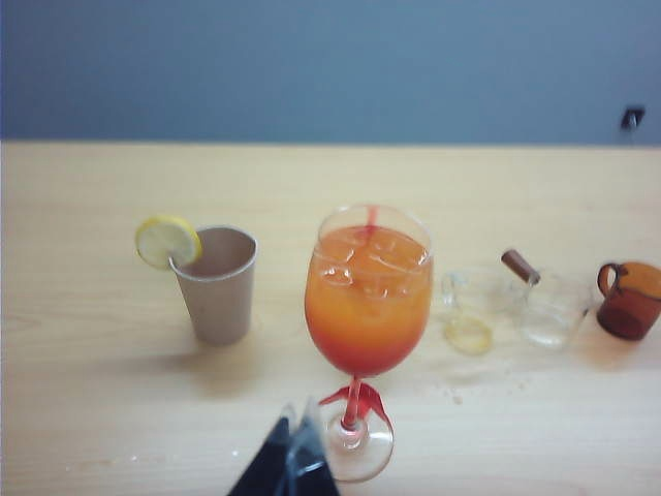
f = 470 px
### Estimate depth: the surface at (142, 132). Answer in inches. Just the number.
73.7

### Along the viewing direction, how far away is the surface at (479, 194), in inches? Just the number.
27.6

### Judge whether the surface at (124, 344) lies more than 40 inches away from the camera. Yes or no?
no

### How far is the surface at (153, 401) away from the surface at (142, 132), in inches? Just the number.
67.2

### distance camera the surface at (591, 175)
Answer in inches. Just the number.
30.4

